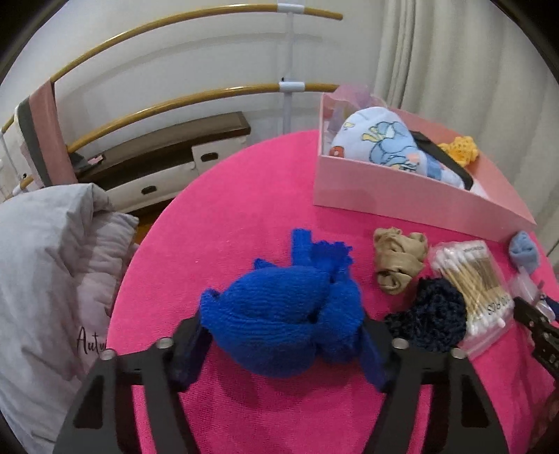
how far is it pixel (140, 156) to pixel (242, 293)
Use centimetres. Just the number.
115.5
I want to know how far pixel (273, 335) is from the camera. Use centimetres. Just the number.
7.9
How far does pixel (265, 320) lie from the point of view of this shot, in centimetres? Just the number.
8.2
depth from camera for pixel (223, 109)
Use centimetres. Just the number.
114.0
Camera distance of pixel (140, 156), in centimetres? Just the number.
89.1
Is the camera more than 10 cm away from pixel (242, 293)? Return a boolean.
false
